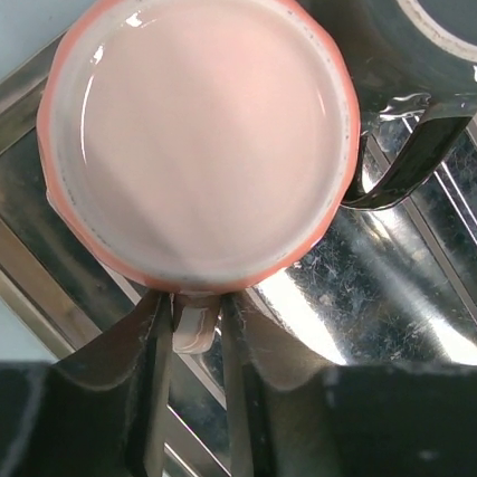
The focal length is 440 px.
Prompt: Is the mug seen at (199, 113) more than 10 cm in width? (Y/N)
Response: N

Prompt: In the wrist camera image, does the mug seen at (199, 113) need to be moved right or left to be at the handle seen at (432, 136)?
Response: right

